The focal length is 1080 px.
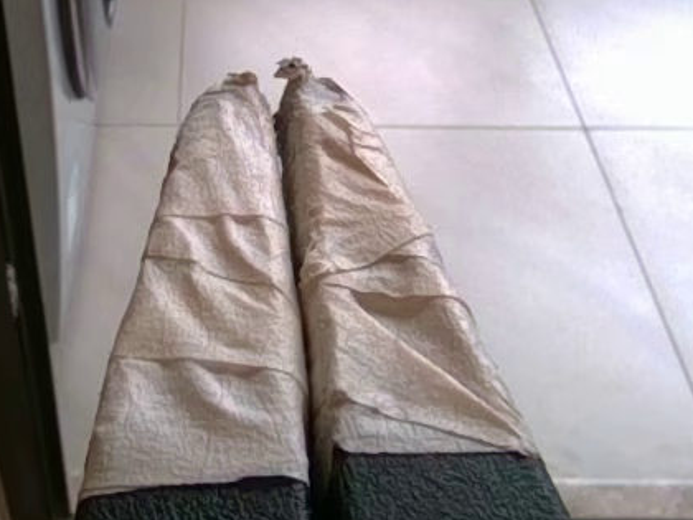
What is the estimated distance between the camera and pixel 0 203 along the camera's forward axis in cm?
65.9

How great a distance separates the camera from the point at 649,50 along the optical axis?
180.8cm

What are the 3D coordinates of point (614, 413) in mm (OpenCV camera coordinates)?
(300, 175, 1305)

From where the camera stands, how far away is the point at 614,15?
6.132 feet

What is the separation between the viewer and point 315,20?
1.798 meters

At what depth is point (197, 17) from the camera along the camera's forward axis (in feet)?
5.841

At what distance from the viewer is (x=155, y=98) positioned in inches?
63.68

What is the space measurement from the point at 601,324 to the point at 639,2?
759 mm

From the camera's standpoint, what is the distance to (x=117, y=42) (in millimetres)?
1710

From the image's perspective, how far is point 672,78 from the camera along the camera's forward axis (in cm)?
176.3

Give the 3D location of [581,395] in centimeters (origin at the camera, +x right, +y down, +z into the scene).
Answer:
(26.5, 15.6, 131.4)

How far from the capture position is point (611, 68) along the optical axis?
176.5 centimetres

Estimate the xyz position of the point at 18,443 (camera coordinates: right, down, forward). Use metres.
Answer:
(-0.267, 0.150, 0.845)
